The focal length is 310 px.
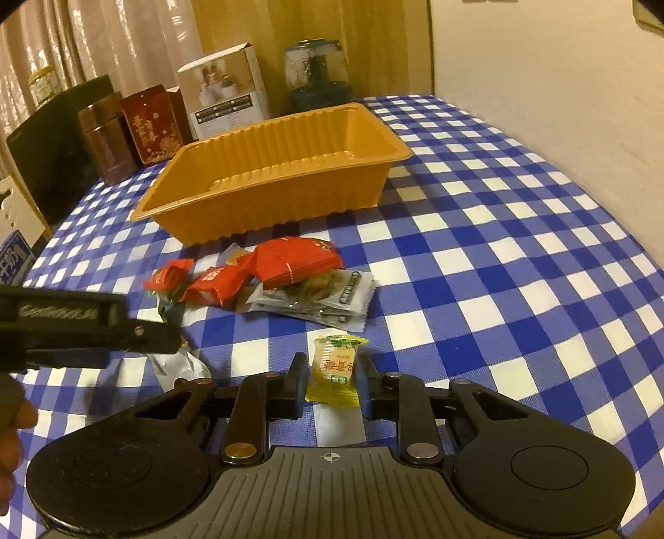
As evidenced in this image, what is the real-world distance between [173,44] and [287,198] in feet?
4.745

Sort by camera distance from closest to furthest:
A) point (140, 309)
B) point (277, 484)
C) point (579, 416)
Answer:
point (277, 484) → point (579, 416) → point (140, 309)

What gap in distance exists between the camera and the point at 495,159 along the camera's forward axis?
14.19 inches

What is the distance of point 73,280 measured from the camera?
0.309m

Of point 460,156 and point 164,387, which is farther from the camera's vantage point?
point 460,156

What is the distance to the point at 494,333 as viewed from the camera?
0.614 feet

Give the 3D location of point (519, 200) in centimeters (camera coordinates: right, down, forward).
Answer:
(20.7, -9.5, 28.8)

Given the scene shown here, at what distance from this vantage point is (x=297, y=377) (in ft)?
0.339

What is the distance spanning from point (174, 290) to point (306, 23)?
0.604m

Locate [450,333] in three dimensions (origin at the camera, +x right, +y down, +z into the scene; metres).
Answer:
(0.078, 0.031, 0.193)

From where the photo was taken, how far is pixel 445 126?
458 millimetres

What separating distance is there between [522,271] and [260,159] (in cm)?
36.2

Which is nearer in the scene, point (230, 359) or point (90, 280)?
point (230, 359)

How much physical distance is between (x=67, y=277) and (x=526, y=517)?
0.494 metres

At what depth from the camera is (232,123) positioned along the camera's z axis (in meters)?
0.493

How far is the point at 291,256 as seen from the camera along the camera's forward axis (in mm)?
189

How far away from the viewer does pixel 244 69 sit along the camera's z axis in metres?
0.422

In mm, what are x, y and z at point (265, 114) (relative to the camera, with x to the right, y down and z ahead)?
(-125, -325, 510)

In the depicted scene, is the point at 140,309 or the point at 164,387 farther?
the point at 140,309

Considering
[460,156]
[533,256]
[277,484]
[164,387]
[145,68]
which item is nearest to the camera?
[277,484]

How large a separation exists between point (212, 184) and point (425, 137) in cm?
33.0

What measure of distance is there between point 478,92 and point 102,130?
2.443 feet

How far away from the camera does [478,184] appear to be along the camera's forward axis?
0.317 m
